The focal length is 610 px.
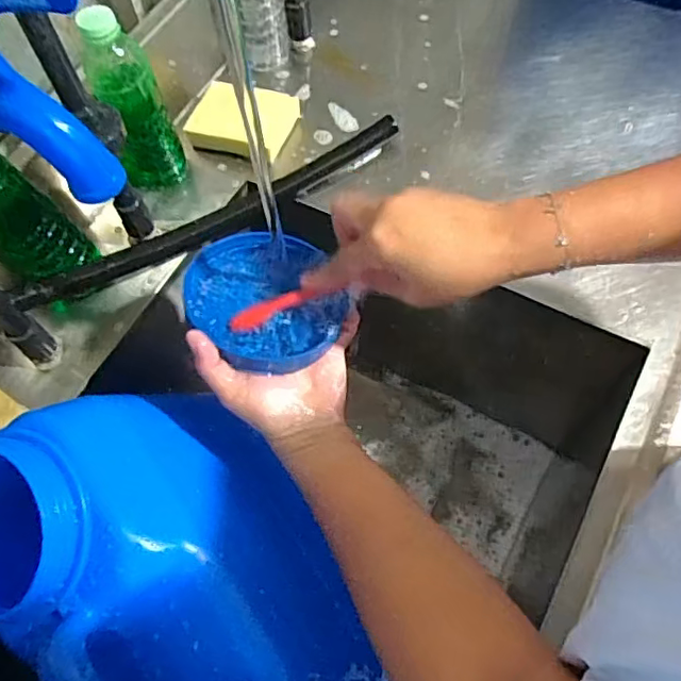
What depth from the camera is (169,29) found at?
0.602 m

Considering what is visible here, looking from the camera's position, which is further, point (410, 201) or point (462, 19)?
point (462, 19)

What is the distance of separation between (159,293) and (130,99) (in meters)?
0.178

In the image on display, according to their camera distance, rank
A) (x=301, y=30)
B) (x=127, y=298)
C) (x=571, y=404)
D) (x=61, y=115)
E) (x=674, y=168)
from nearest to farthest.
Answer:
(x=61, y=115), (x=674, y=168), (x=127, y=298), (x=301, y=30), (x=571, y=404)

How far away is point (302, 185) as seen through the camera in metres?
0.621

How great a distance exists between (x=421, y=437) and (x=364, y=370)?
132 mm

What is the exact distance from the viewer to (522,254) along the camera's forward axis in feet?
1.227

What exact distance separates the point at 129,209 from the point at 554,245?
386 millimetres

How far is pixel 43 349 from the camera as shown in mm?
542

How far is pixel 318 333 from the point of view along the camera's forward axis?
1.458 ft

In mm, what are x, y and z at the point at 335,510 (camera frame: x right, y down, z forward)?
(-3, 108, 383)

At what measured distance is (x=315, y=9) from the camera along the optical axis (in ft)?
2.403

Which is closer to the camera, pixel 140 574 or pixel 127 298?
pixel 140 574

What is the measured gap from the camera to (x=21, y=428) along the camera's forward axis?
40.2cm

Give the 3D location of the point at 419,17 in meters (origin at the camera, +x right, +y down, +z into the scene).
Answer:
(0.093, -0.381, 0.732)

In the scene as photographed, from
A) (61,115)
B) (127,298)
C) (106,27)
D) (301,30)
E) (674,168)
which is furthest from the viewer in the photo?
(301,30)

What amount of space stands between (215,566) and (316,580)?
91 mm

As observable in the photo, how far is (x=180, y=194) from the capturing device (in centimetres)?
64.5

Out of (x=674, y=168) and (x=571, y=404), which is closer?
(x=674, y=168)

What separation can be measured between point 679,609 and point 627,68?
2.095ft

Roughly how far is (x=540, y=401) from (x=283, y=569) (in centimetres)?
47.3

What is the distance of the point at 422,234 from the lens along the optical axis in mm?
382

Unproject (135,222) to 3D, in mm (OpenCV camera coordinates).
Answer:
(-196, -112, 581)
